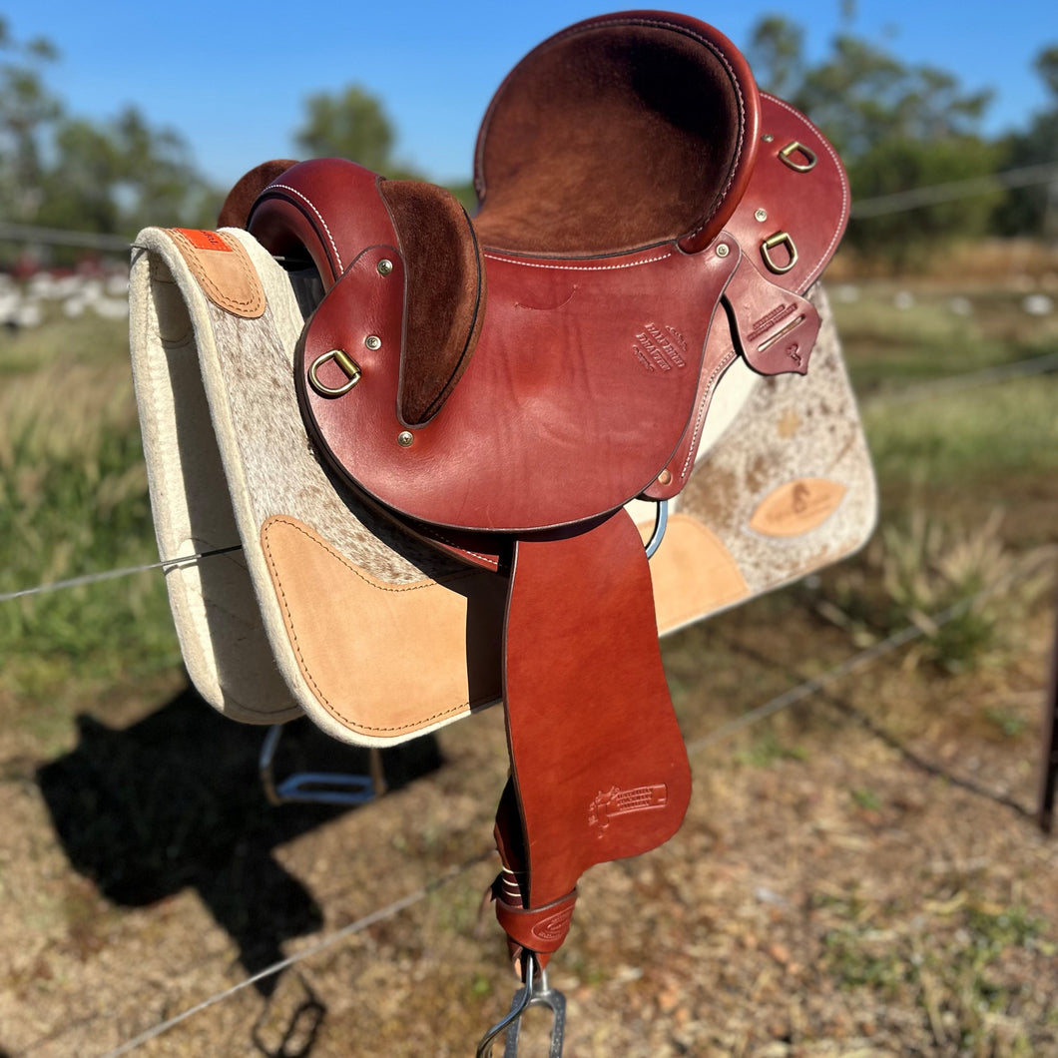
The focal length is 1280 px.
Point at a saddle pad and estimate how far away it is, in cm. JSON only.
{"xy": [373, 577], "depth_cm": 130.4}
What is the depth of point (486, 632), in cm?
138.0
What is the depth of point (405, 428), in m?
1.26
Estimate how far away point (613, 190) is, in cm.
154.0
